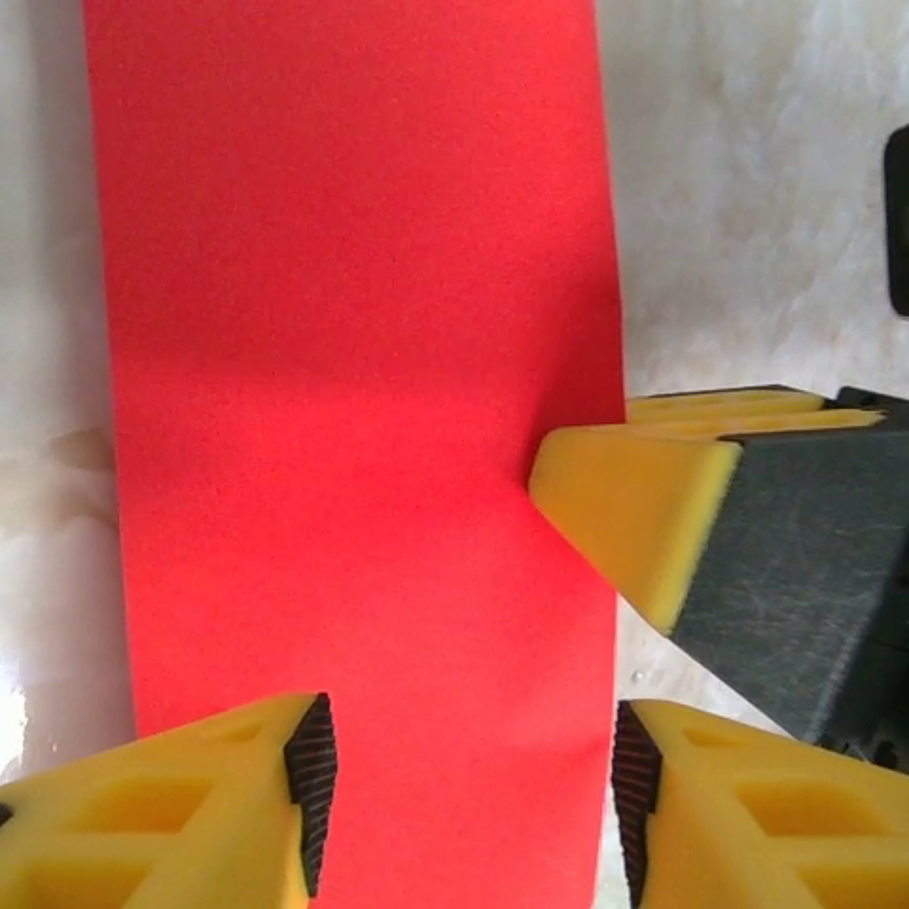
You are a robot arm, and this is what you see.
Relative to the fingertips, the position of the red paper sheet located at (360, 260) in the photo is higher.
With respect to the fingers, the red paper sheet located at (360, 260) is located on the left.
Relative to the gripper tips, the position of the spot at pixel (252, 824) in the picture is lower.
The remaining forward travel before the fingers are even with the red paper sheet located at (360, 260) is 71 mm.
